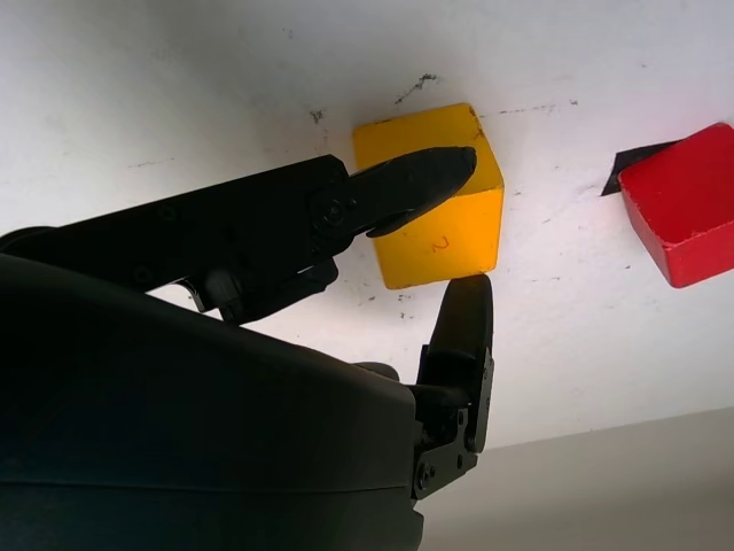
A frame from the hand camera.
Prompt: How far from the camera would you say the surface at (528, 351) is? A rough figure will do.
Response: About 15 inches

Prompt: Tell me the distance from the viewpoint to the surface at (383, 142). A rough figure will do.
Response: About 6 inches

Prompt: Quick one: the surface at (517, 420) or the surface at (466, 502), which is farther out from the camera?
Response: The surface at (466, 502)

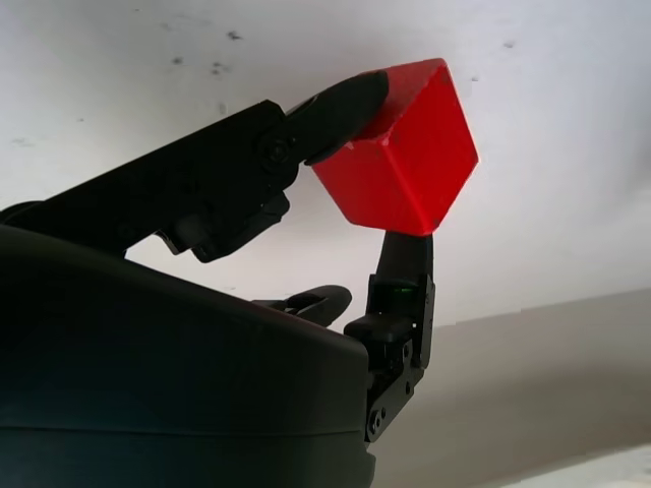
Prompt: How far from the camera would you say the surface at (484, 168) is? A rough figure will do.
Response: About 13 inches

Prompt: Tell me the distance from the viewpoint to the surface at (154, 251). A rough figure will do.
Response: About 13 inches

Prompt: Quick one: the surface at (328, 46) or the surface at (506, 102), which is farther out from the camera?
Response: The surface at (506, 102)

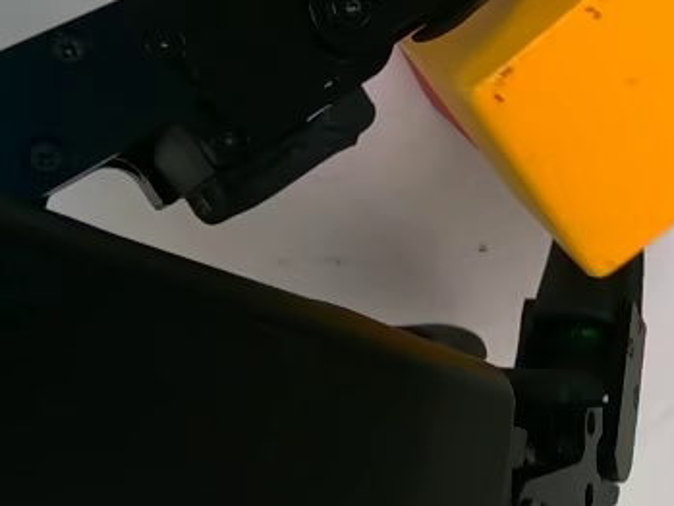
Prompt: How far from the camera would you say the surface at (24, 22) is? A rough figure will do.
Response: About 8 inches

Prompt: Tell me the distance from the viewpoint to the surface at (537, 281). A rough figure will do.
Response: About 10 inches

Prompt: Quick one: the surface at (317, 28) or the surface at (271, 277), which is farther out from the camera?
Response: The surface at (271, 277)

